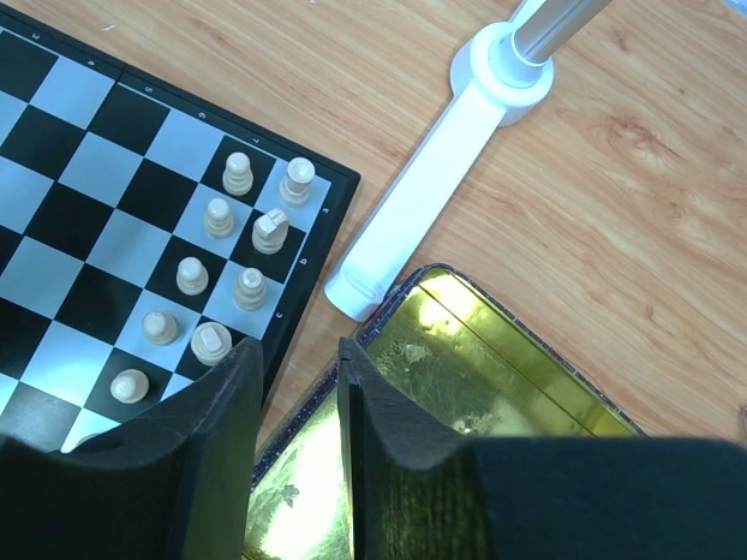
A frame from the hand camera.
1. How much more forward travel do the fingers need to be level with the gold tray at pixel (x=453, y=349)?
approx. 3.2 inches
2. Along the tool's pointing axis, how far past the tip is the board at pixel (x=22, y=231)?
approx. 4.0 inches
3. Looking at the image, how far left or right of the fingertips is the board?
left: 5.5 inches
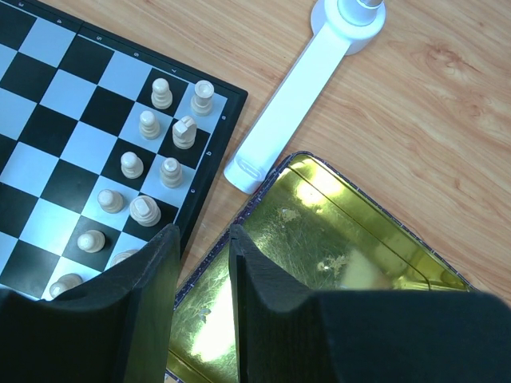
4. How much more forward travel do the fingers need to be level with the board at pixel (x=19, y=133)?
approx. 4.3 inches
5. Along the tool's pointing axis, how far past the tip is the gold tray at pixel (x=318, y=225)?
approx. 3.1 inches
6. Looking at the image, how far left or right of the fingertips is the gold tray?
right: 3.5 inches
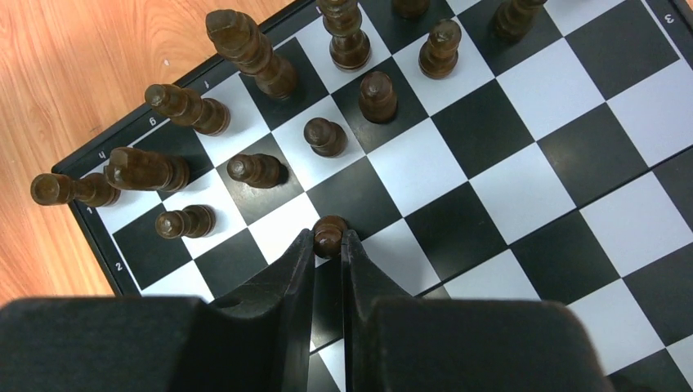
7. How much more forward travel do the fingers need to be level with the board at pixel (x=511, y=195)?
approx. 0.5 inches
8. Looking at the image, how far left or right of the fingertips is the board?
right: 3.0 inches
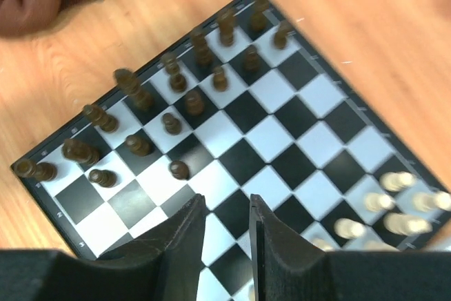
9. How much more forward travel do the fingers need to be level with the brown cloth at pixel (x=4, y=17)?
approx. 7.6 inches
10. Looking at the image, how far left or right of the fingertips is the brown cloth?
left: 8.2 inches
